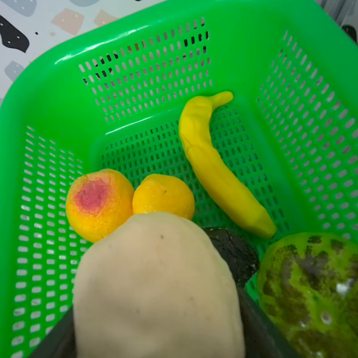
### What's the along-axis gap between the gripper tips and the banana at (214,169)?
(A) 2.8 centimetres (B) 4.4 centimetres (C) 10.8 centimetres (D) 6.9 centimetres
C

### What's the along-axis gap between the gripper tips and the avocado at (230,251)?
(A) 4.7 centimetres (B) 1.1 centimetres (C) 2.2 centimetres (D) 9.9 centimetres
A

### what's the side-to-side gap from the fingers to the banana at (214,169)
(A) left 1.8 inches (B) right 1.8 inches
B

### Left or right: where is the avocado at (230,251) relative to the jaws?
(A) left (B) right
B

